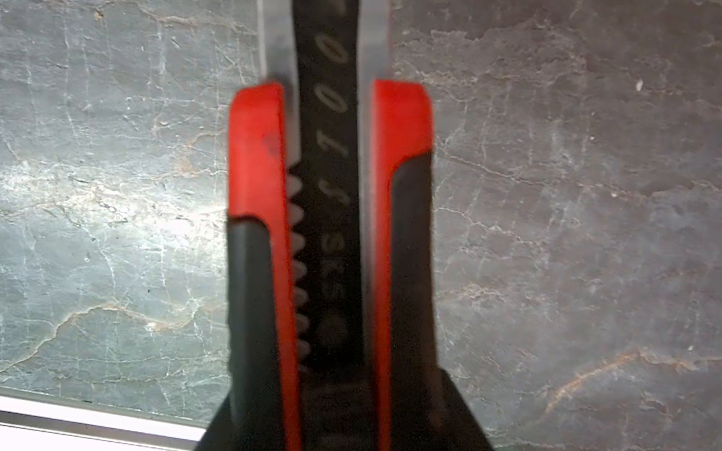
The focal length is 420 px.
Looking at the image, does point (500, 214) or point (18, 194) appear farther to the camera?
point (500, 214)

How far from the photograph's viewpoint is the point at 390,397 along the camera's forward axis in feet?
0.222

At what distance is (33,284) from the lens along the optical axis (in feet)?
0.741

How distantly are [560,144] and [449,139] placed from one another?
7.2 cm

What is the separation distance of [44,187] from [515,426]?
0.336m

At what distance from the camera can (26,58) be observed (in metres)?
0.185

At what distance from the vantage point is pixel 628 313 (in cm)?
31.6

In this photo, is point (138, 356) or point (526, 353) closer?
point (138, 356)

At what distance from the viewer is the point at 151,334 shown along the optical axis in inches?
9.85

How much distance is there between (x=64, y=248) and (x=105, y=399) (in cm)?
9.3

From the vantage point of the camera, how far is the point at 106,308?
0.784 feet

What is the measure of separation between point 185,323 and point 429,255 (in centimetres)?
22.5

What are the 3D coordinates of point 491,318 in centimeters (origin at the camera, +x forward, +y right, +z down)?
(29.4, 8.5, 5.5)

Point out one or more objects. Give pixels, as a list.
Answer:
- knife (327, 183)

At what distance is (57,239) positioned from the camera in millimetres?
219

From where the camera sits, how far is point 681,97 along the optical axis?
26.4 centimetres

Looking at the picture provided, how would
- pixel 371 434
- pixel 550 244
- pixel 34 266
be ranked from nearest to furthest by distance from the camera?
pixel 371 434 → pixel 34 266 → pixel 550 244

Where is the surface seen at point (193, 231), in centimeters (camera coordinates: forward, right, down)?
(23.3, -9.4, 0.2)
